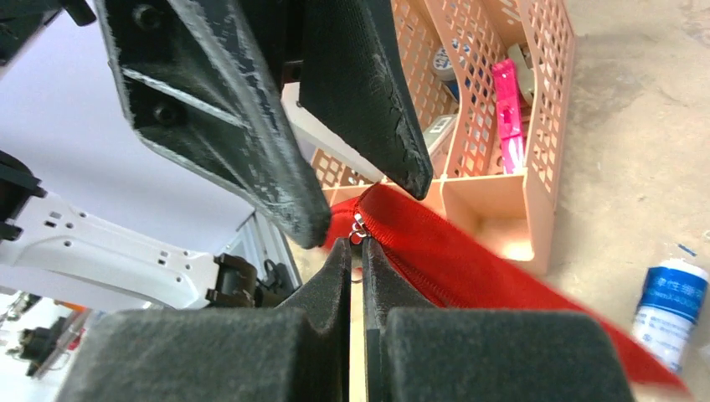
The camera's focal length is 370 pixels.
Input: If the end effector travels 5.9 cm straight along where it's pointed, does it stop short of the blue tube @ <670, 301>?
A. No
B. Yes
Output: A. No
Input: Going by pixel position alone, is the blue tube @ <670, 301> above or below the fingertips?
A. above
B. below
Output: B. below
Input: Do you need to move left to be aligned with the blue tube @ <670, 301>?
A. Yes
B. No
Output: B. No
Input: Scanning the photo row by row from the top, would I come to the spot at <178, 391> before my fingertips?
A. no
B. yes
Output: A. no
